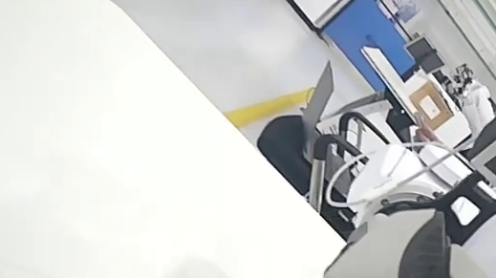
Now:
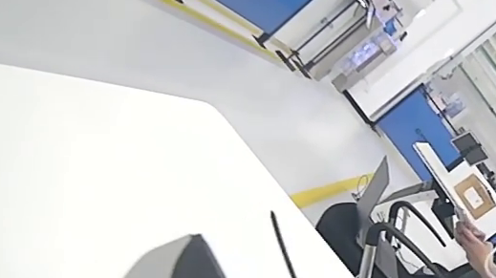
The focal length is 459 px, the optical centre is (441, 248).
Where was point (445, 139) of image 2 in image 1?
[398, 46]
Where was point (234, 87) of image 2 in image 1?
out of view
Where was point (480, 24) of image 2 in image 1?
out of view
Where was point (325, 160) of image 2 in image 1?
[269, 73]
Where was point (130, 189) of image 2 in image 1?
[4, 98]
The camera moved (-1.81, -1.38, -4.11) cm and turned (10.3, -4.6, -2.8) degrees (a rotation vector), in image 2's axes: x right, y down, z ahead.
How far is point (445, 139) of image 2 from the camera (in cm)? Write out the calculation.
Match in image 1: (398, 46)
Lens distortion: small
Without the rotation = (398, 46) rotated by (-10.3, 4.6, 2.8) degrees = (444, 138)
Parallax in x = 444 − 445 = -1 px, too small to triangulate
Estimated depth ≈ 600.4 cm
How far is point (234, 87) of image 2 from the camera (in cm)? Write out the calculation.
Match in image 1: out of view, so can't triangulate
Estimated depth ≈ 292.7 cm
